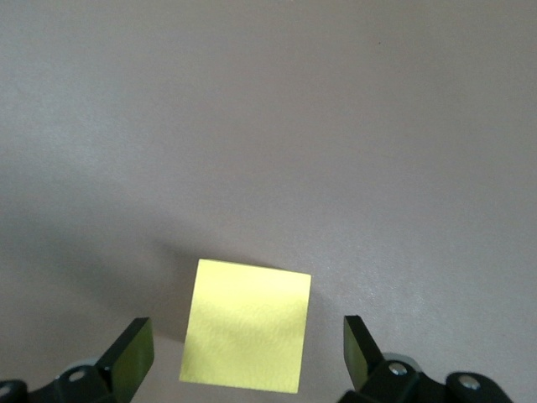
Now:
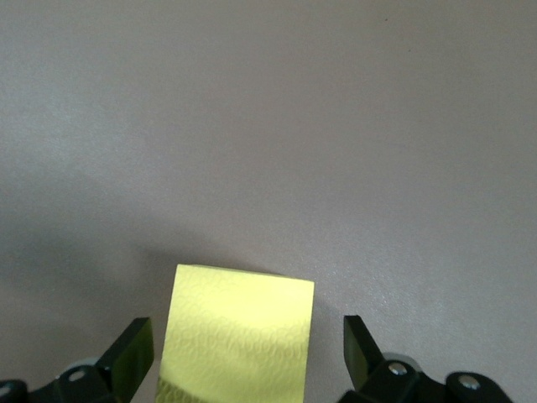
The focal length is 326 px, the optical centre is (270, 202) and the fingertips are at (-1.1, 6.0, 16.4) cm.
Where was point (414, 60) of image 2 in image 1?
[403, 81]
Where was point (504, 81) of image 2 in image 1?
[483, 102]
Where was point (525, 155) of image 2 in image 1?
[499, 167]
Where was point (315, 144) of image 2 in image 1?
[313, 154]
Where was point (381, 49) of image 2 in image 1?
[373, 70]
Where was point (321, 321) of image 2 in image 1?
[316, 310]
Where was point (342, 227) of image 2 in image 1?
[336, 229]
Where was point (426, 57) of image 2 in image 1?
[414, 78]
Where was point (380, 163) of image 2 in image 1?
[370, 172]
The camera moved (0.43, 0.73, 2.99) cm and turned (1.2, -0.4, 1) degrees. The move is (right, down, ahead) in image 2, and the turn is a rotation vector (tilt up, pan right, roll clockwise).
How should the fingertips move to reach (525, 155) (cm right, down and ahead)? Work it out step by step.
Same point in image 1: (499, 167)
Lens distortion: small
Without the rotation = (499, 167) rotated by (-1.2, 0.4, -1) degrees = (501, 170)
Disparity in x = 501 − 525 = -24 px
Pixels from centre = 501 − 270 = 231 px
Depth = (focal length × move right − pixels from centre × move ahead) ÷ disparity = (326 × 0.43 − 231 × 2.99) ÷ (-24) = (140.18 − 690.69) ÷ (-24) = -550.51 ÷ (-24) = 22.9 cm
Right of the camera ≈ 18.2 cm
Down from the camera ≈ -3.4 cm
From the fingertips = (right, down, depth) − fingertips = (18.2, -3.4, 22.9) − (-1.1, 6.0, 16.4) = (19.3, -9.4, 6.5) cm
Would closing now pinch that exact spot? no
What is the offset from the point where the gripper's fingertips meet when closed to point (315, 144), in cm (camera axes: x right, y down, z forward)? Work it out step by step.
Same point in image 1: (313, 154)
Lens distortion: small
Without the rotation = (313, 154) rotated by (-1.2, 0.4, -1) degrees = (314, 160)
Disparity in y = 160 − 144 = 16 px
Pixels from centre = 160 − 202 = -42 px
Depth = (focal length × move down − pixels from centre × move ahead) ÷ disparity = (326 × 0.73 − (-42) × 2.99) ÷ 16 = (237.98 − (-125.58)) ÷ 16 = 363.56 ÷ 16 = 22.7 cm
Right of the camera = (x − centre x) × depth ÷ focal length = (315 − 270) × 22.7 ÷ 326 = 3.1 cm
Down from the camera = (y − centre y) × depth ÷ focal length = (144 − 202) × 22.7 ÷ 326 = -4.0 cm
From the fingertips = (right, down, depth) − fingertips = (3.1, -4.0, 22.7) − (-1.1, 6.0, 16.4) = (4.2, -10.0, 6.3) cm
Would closing now pinch that exact spot? no
